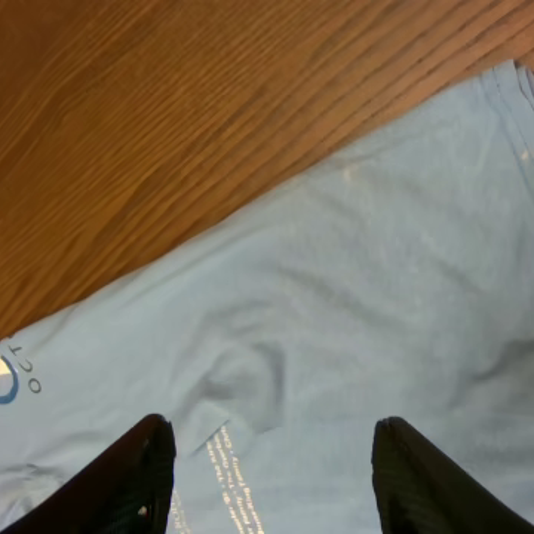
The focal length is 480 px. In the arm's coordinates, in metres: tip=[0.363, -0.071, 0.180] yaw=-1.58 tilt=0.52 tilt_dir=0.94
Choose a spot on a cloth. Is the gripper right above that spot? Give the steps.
Cloth: at (399, 291)
Going straight down, the gripper lands at: (418, 286)
Error right in the image ≈ -0.010 m
Error up in the image ≈ -0.004 m
Image right, in the arm's axes = (cos(yaw), sin(yaw)) = (cos(-1.58), sin(-1.58)) = (-0.009, -1.000)
Image up, in the arm's axes = (-sin(yaw), cos(yaw)) = (1.000, -0.009)
Move = error right × image right + error up × image up = -0.010 × (-0.009, -1.000) + (-0.004) × (1.000, -0.009) = (-0.004, 0.010) m
Target = tip + move = (0.363, -0.071) + (-0.004, 0.010) = (0.359, -0.061) m
Length of the move = √((-0.004)² + 0.010²) = 0.011 m
Lined up (within 0.02 m)? 0.011 < 0.02, so yes
